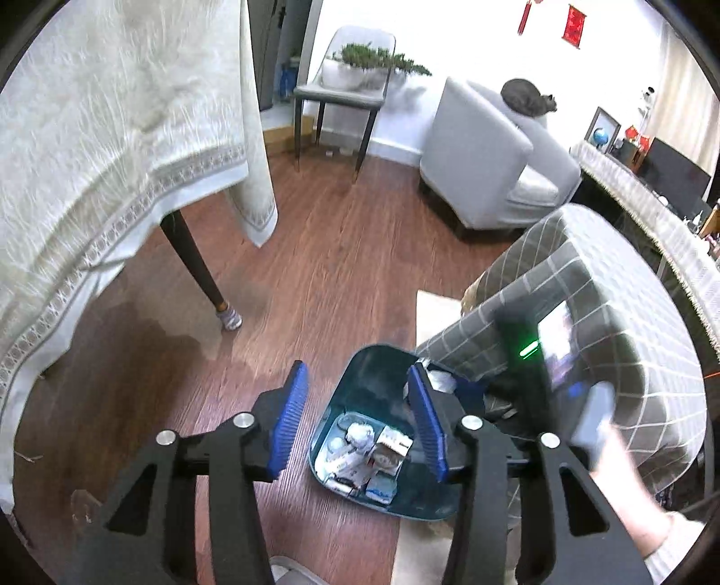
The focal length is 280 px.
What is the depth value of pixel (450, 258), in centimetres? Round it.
Maybe 104 centimetres.
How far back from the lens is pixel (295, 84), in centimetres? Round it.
Roughly 213 centimetres.
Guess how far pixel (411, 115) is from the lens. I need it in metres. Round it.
Roughly 1.36 metres from the viewpoint.
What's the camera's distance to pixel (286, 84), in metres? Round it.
Estimated at 2.07 metres.
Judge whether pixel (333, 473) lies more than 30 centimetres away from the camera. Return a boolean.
True
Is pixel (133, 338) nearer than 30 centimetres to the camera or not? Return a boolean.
False
